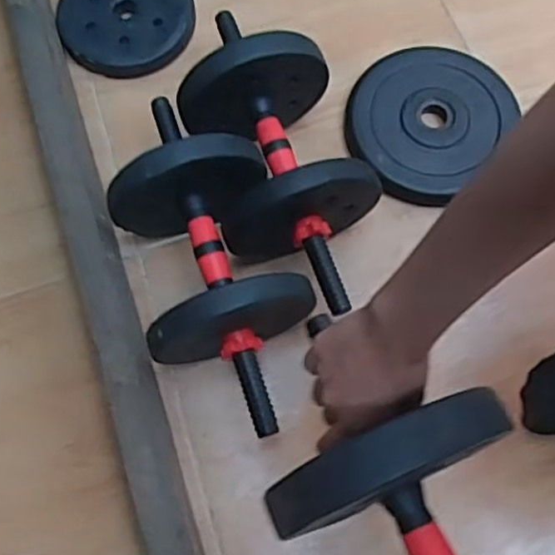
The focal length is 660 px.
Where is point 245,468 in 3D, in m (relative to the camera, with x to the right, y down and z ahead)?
(-0.034, 0.203, 0.724)

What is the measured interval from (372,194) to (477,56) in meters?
0.293

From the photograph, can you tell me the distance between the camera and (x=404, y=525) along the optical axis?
1.529ft

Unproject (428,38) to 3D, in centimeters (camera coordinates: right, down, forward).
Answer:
(20.2, -31.8, 86.0)

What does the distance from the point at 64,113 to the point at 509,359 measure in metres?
0.583

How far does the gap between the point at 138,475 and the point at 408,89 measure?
553 mm

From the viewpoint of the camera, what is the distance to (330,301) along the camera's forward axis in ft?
2.237

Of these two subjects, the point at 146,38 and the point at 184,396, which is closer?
the point at 184,396

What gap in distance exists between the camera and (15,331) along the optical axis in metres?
0.763

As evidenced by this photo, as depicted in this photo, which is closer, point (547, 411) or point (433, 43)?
point (547, 411)

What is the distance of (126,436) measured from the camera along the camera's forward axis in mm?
642

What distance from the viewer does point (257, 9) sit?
87.2 centimetres

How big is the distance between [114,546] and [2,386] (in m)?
0.214

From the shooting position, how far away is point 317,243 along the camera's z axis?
68.9 centimetres

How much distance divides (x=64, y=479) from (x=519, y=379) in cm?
51.1

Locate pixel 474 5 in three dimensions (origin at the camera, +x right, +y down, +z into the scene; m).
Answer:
(0.272, -0.375, 0.888)

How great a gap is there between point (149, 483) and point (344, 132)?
456 mm

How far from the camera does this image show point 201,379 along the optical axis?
755mm

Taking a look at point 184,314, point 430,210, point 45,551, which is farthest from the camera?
point 430,210

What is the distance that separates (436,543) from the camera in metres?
0.450

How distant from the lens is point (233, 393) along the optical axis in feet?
2.463

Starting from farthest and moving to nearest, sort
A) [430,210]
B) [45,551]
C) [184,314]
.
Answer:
[430,210], [45,551], [184,314]
